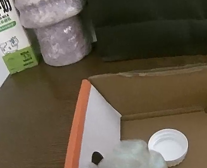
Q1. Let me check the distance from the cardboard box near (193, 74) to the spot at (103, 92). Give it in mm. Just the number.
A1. 105

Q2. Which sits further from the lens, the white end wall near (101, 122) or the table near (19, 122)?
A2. table

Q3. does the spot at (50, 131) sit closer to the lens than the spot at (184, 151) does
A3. No

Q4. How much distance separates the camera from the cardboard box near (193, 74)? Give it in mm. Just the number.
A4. 233

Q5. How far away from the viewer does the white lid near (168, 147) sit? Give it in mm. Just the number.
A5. 213

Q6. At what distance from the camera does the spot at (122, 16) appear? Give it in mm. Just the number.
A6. 364

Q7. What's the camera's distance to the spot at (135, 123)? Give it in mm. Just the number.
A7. 268

